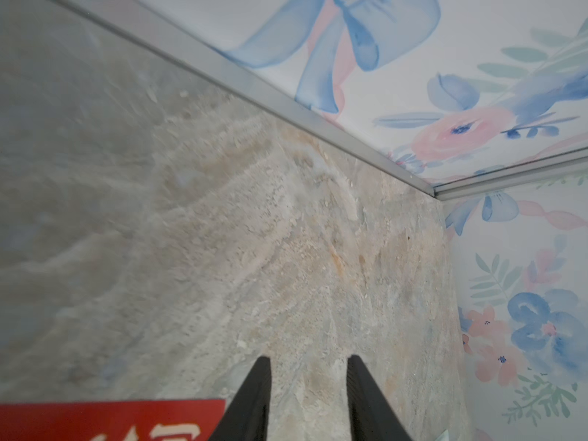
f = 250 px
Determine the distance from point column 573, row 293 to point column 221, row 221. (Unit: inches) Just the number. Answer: 24.0
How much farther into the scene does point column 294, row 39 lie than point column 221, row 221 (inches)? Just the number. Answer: 1.2
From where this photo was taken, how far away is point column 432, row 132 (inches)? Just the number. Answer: 12.3
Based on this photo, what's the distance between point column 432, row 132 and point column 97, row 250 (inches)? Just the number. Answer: 13.9
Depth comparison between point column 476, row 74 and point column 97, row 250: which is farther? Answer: point column 476, row 74
